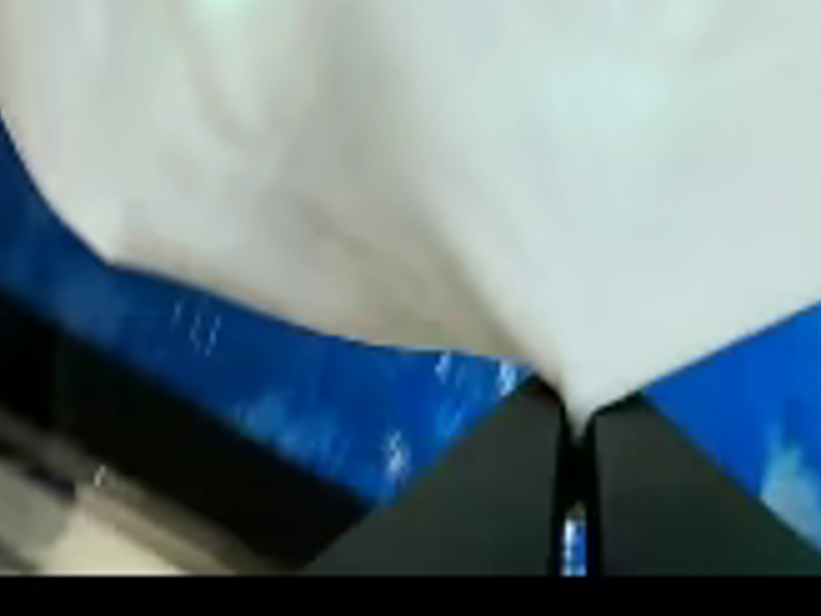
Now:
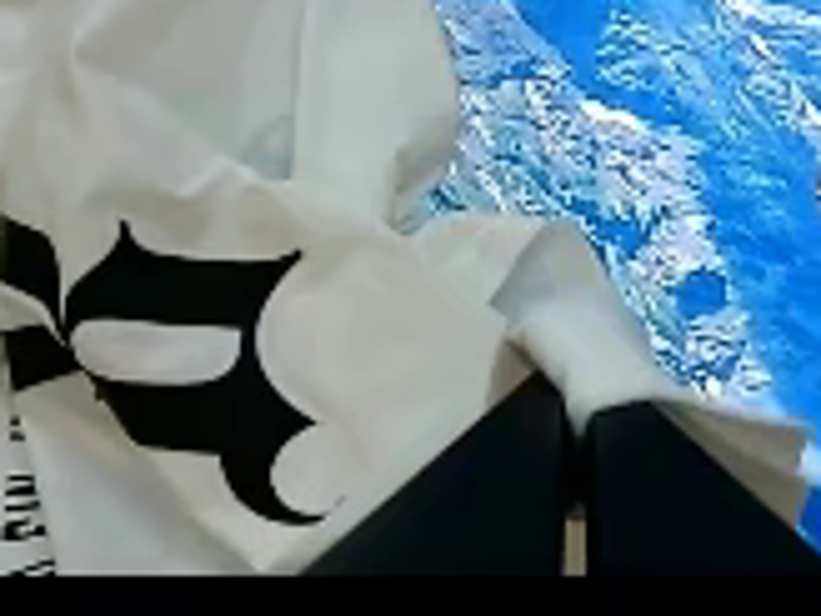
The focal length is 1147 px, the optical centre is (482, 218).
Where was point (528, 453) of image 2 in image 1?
on the gripper
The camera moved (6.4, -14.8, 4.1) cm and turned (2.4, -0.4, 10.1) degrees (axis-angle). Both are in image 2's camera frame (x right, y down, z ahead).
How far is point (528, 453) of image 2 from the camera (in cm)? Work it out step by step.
Match in image 1: it moves with the camera, so can't triangulate
Depth by eye ≈ 13.0 cm
